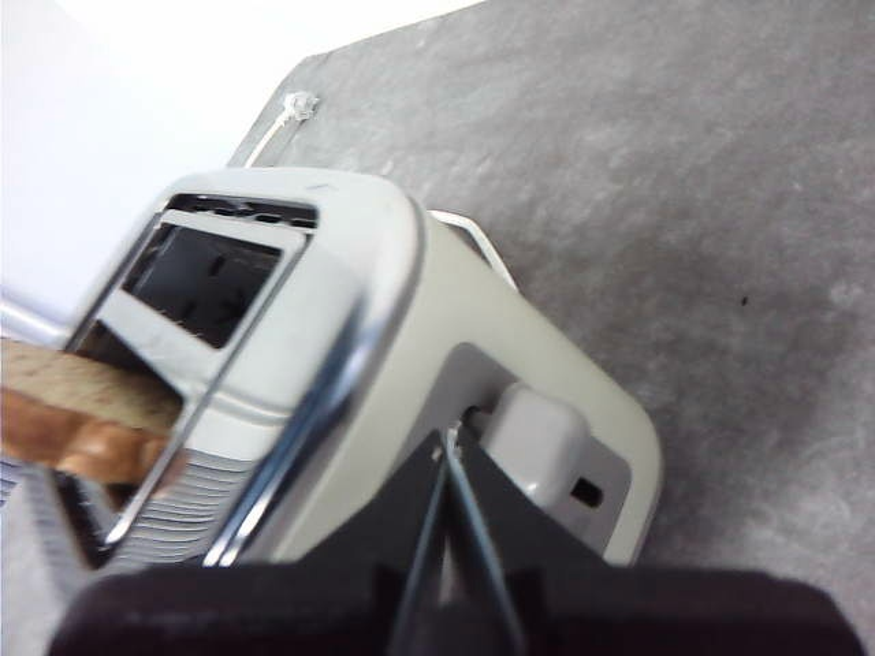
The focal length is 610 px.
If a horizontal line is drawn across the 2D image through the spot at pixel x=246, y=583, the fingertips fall above it.
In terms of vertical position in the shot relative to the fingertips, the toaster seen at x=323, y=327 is further up.
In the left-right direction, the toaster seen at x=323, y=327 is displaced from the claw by 3 centimeters left.
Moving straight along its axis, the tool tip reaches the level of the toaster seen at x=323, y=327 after 4 centimeters.
